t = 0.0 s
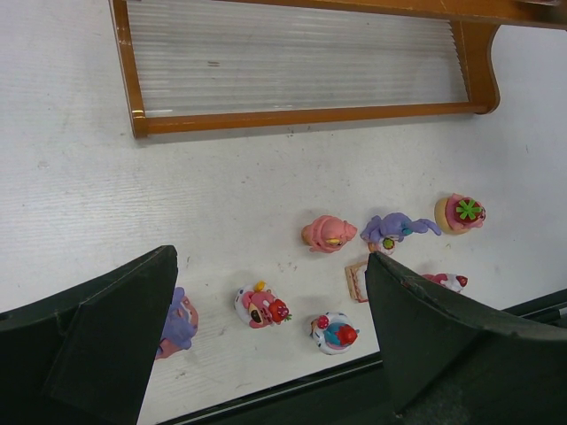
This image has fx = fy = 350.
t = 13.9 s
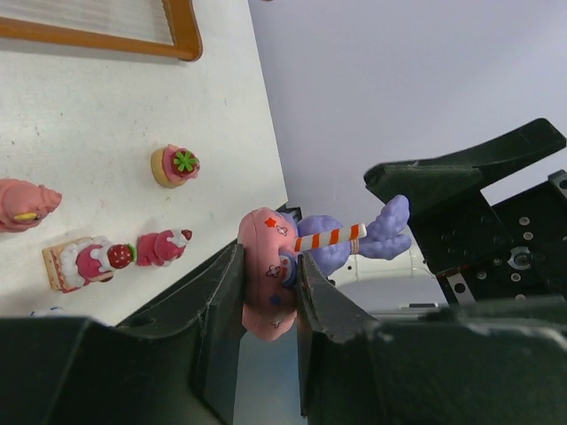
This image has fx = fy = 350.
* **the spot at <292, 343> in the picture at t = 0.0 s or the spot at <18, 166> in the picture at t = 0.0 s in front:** the spot at <18, 166> in the picture at t = 0.0 s
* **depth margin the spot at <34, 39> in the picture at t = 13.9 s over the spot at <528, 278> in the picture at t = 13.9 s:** 3.6 inches
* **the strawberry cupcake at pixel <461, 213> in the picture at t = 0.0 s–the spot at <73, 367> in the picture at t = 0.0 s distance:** 17.5 inches
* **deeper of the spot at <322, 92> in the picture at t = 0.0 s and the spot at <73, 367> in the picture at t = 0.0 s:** the spot at <322, 92> in the picture at t = 0.0 s
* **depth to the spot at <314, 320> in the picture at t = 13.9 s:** 2.9 inches
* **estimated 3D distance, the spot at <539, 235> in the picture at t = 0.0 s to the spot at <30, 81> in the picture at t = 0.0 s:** 27.4 inches
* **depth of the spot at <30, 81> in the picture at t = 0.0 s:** 11.9 inches
